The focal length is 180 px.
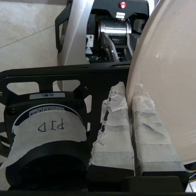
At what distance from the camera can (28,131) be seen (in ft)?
0.62

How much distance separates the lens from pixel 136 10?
826mm

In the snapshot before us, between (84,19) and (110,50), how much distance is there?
17.6cm

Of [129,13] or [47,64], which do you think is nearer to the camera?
[129,13]

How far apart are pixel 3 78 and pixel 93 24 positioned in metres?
0.73

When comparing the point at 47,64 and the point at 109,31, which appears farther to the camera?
the point at 47,64

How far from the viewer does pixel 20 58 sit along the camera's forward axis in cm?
108.0

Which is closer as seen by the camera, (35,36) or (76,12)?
(76,12)

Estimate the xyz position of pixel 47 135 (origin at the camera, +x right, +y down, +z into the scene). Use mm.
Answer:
(-50, 38, 180)

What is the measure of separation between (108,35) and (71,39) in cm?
19.6

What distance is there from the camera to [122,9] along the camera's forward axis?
0.81m

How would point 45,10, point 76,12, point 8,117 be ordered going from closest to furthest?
point 8,117
point 76,12
point 45,10

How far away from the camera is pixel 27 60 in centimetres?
109.4

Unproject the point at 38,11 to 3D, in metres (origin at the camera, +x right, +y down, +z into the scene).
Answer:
(-0.310, -0.454, 0.958)

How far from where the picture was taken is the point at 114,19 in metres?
0.88

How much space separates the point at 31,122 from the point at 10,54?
99.0cm

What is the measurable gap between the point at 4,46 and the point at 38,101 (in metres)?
0.96

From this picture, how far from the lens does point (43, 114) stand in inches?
8.14

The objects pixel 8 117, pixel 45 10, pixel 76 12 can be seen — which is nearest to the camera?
pixel 8 117

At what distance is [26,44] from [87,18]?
0.44 meters

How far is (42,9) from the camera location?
958 mm

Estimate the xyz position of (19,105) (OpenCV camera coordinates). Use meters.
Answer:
(-0.089, 0.009, 0.211)

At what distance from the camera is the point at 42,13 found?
969 mm
